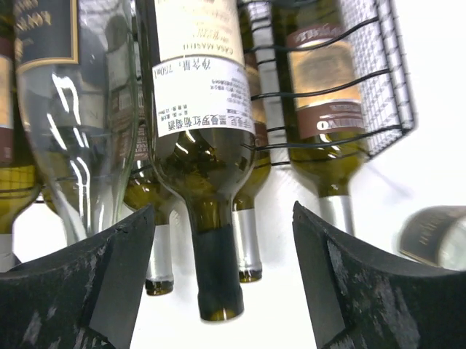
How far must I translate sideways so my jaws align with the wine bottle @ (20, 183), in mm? Looks like 166 mm left.
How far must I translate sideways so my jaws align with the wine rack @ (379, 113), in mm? Looks like 170 mm right.
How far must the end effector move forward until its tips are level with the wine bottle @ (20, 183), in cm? Around 6.2 cm to go.
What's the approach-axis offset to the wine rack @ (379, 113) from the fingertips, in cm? The wine rack @ (379, 113) is 17.7 cm ahead.
